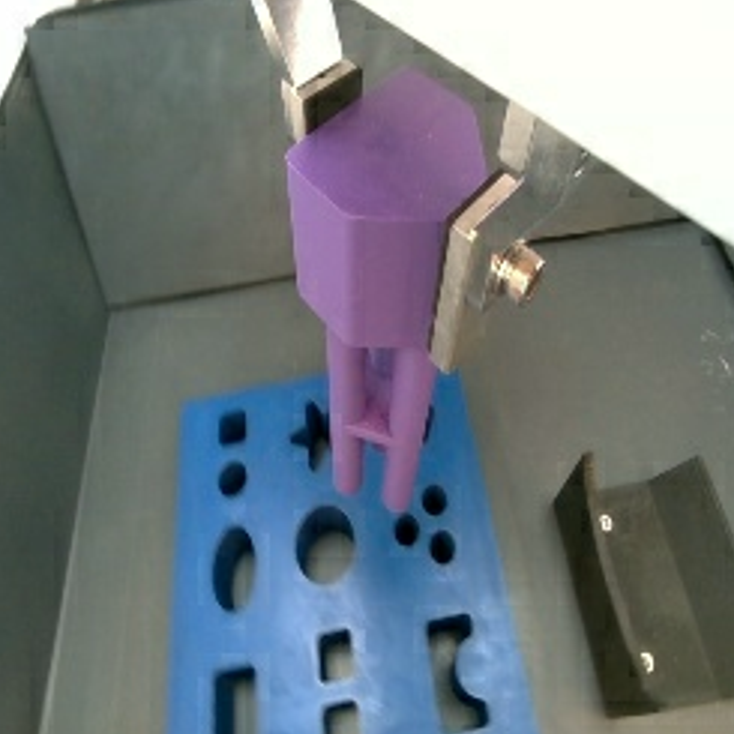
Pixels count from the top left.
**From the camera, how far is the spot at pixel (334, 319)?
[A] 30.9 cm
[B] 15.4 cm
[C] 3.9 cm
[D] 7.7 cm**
[B]

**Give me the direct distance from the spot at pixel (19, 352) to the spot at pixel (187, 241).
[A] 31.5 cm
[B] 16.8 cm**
[B]

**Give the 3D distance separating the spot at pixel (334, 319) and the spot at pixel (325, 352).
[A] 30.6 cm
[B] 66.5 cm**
[A]

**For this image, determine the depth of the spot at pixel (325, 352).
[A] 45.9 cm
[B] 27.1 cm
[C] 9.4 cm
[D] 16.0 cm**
[A]

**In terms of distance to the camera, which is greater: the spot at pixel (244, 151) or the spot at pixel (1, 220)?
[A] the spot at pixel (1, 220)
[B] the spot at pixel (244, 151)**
[B]

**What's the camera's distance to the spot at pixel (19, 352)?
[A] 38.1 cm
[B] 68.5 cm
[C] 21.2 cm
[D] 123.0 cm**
[A]

